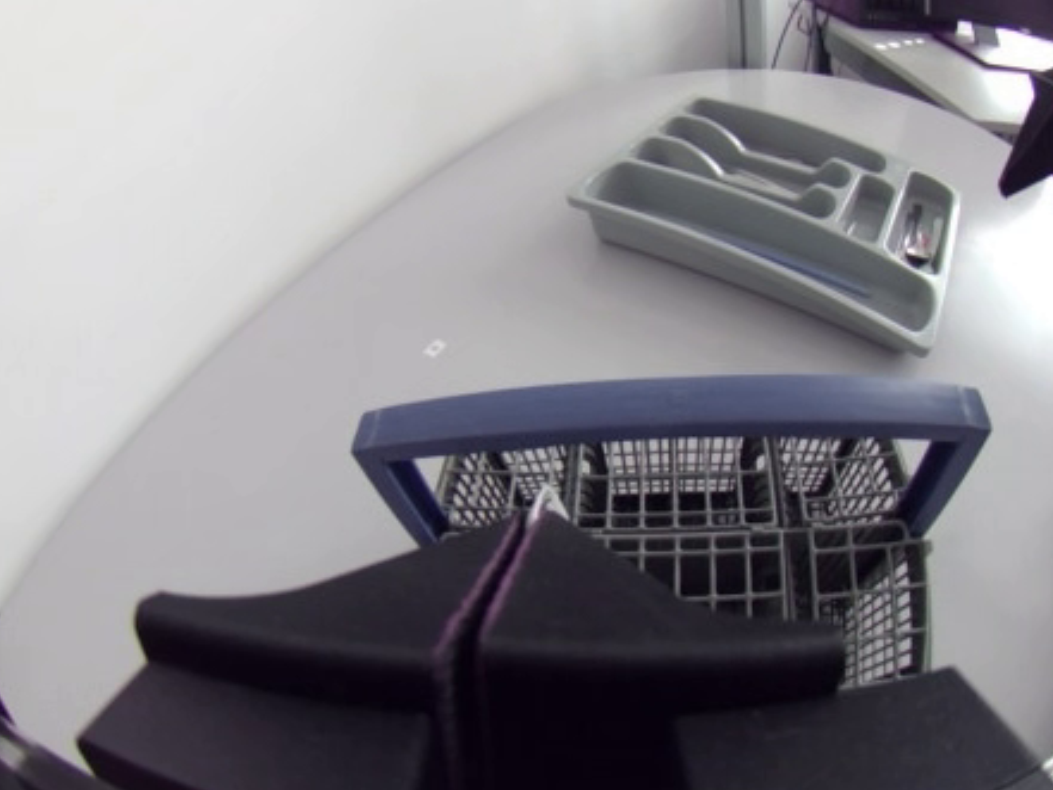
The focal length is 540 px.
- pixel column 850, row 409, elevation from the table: 8.4 inches
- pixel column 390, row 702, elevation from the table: 11.5 inches
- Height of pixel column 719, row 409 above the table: 8.5 inches
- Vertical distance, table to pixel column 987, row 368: 0.0 inches
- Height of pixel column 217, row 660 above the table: 11.7 inches
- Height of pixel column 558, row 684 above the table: 11.4 inches
